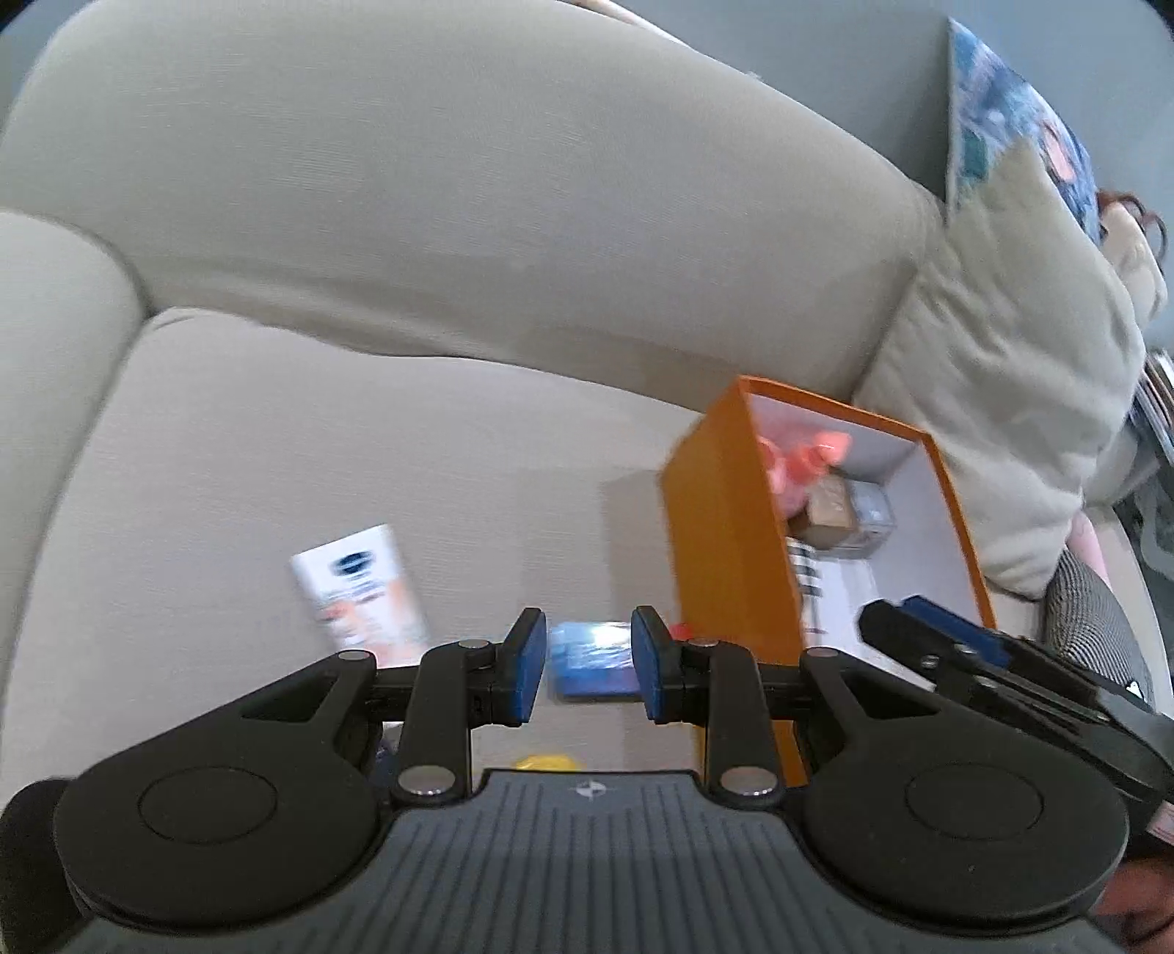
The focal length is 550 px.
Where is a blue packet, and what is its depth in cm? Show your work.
Pixel: (591, 657)
Edges: (592, 622), (593, 701)
Size in pixels = √((593 - 592)² + (701 - 622)²) = 79 px
True size ≈ 4.8 cm
Distance from the camera = focal length · true size / size in pixels = 550 · 4.8 / 79 = 33.4 cm
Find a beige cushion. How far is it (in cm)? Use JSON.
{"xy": [1020, 411], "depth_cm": 41.7}
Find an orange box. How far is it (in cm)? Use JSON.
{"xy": [723, 543], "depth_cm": 33.9}
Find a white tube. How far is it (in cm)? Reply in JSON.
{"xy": [359, 594], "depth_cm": 27.7}
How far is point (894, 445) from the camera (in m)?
0.414
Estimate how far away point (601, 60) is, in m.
0.324
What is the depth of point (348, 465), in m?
0.338
